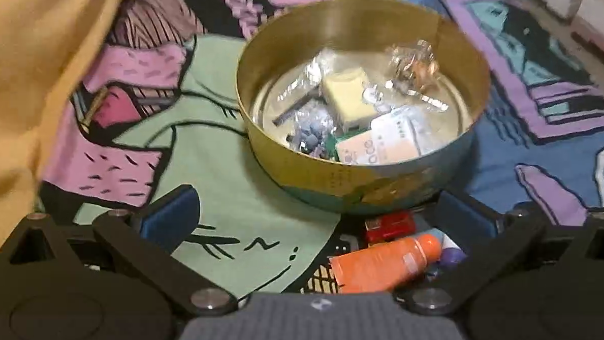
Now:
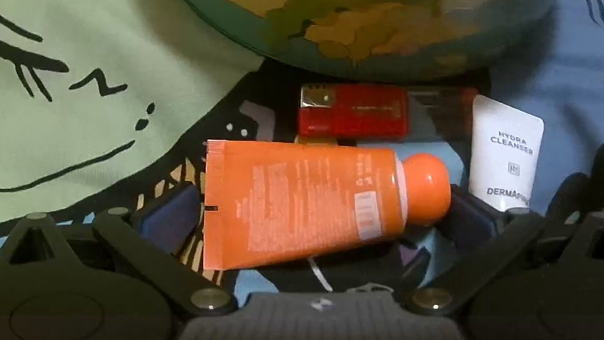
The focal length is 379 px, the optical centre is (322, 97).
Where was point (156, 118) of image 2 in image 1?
[299, 252]
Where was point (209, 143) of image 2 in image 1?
[329, 257]
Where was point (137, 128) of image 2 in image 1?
[290, 259]
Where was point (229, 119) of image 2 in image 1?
[336, 244]
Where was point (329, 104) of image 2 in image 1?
[379, 226]
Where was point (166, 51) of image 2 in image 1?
[293, 222]
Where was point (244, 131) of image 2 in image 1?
[344, 248]
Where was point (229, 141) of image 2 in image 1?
[339, 254]
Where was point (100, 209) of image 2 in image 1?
hidden
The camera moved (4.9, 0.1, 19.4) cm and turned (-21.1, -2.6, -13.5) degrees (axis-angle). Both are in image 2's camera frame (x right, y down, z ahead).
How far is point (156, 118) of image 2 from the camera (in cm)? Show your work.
Match in image 1: (299, 252)
Lens distortion: too large to triangulate
Depth ≈ 15.2 cm
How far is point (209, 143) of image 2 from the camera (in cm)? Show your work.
Match in image 1: (329, 257)
Lens distortion: too large to triangulate
Depth ≈ 15.1 cm
